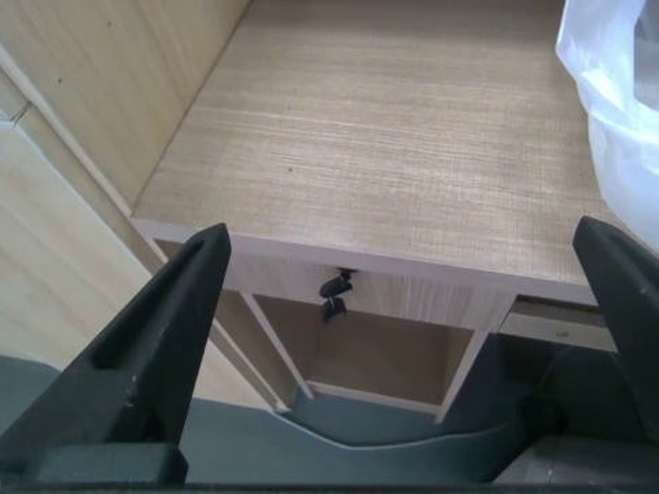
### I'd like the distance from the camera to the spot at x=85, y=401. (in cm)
Roughly 7.4 cm.

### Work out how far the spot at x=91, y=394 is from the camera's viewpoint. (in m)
Looks like 0.075 m.

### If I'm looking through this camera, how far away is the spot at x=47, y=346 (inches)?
I'd estimate 27.4 in.

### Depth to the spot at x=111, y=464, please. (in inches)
It's roughly 2.5 in from the lens.

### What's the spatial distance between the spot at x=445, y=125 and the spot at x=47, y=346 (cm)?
They're about 67.2 cm apart.

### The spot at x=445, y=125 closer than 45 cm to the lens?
yes

